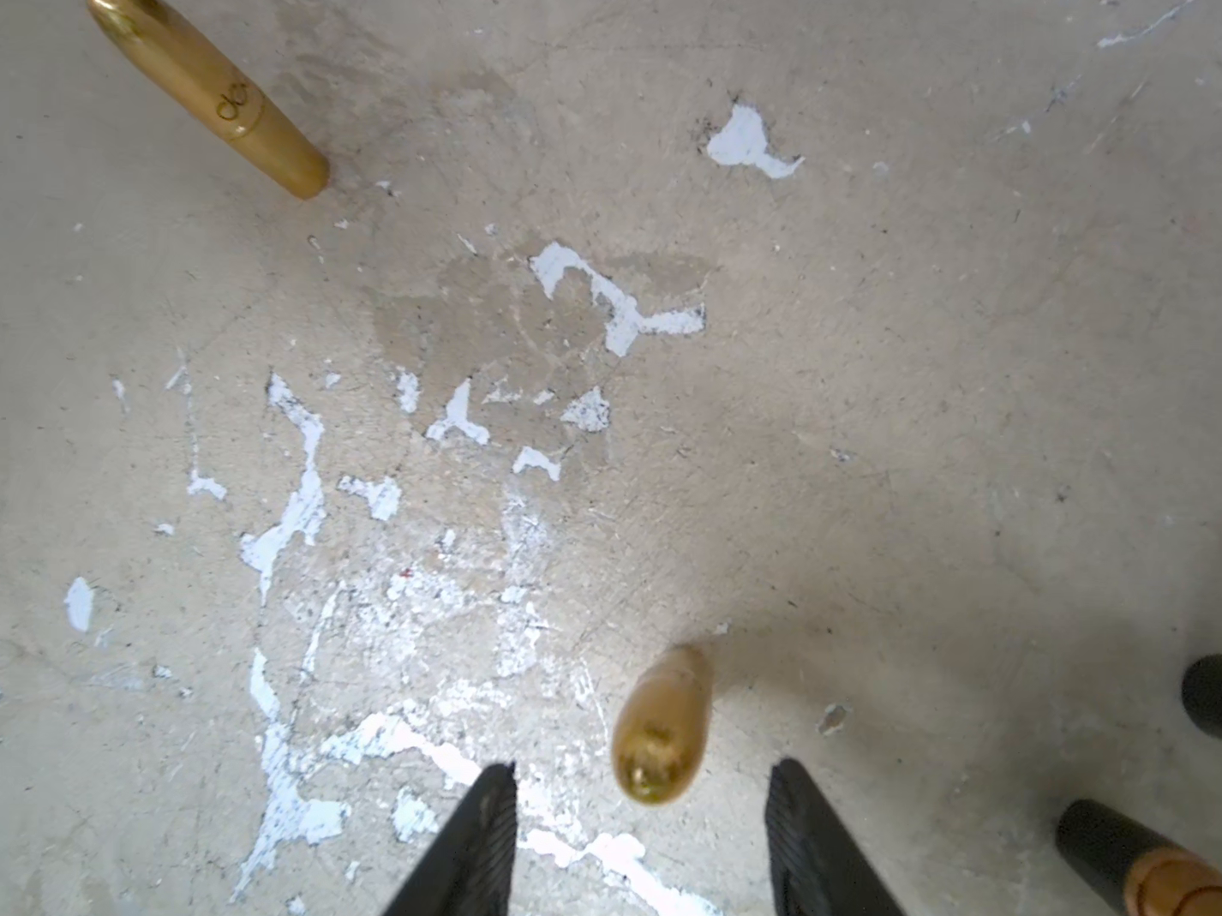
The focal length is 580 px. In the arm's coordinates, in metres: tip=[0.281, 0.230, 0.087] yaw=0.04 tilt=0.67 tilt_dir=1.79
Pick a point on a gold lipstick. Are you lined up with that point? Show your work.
Gold lipstick: pixel (661, 731)
Where the gripper would land, going straight down: (644, 784)
Error right in the image ≈ 0.002 m
Error up in the image ≈ 0.008 m
Image right, in the arm's axes = (cos(yaw), sin(yaw)) = (cos(0.04), sin(0.04)) = (0.999, 0.040)
Image up, in the arm's axes = (-sin(yaw), cos(yaw)) = (-0.040, 0.999)
Move = error right × image right + error up × image up = 0.002 × (0.999, 0.040) + 0.008 × (-0.040, 0.999) = (0.002, 0.008) m
Target = tip + move = (0.281, 0.230) + (0.002, 0.008) = (0.283, 0.238) m
Length of the move = √(0.002² + 0.008²) = 0.008 m
Lined up (within 0.02 m)? 0.008 < 0.02, so yes
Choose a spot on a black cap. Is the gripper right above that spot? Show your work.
Black cap: pixel (1104, 849)
Where the gripper would land, going straight down: (644, 784)
Error right in the image ≈ 0.101 m
Error up in the image ≈ -0.024 m
Image right, in the arm's axes = (cos(yaw), sin(yaw)) = (cos(0.04), sin(0.04)) = (0.999, 0.040)
Image up, in the arm's axes = (-sin(yaw), cos(yaw)) = (-0.040, 0.999)
Move = error right × image right + error up × image up = 0.101 × (0.999, 0.040) + (-0.024) × (-0.040, 0.999) = (0.102, -0.020) m
Target = tip + move = (0.281, 0.230) + (0.102, -0.020) = (0.383, 0.210) m
Length of the move = √(0.102² + (-0.020)²) = 0.104 m
Lined up (within 0.02 m)? 0.104 ≥ 0.02, so no
